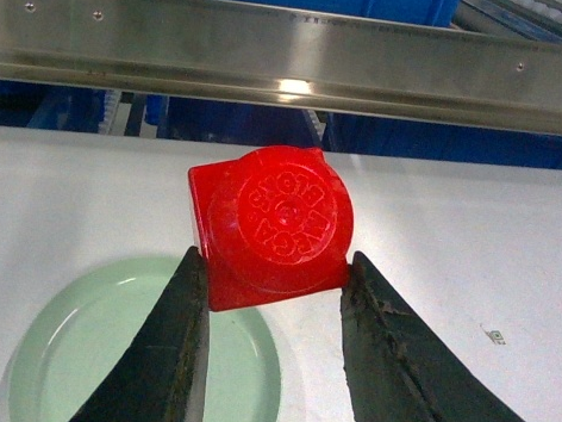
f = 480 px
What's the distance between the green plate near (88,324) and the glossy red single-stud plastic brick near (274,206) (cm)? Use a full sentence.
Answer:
The direct distance between the green plate near (88,324) and the glossy red single-stud plastic brick near (274,206) works out to 31.2 centimeters.
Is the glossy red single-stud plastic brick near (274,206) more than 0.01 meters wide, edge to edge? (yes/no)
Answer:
Yes.
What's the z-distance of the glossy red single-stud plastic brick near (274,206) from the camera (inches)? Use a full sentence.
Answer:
Along the camera's viewing axis, the glossy red single-stud plastic brick near (274,206) is 3.8 inches out.
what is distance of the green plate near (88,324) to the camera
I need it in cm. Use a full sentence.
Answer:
Seen from the camera, the green plate near (88,324) lies at a depth of 36.0 centimeters.
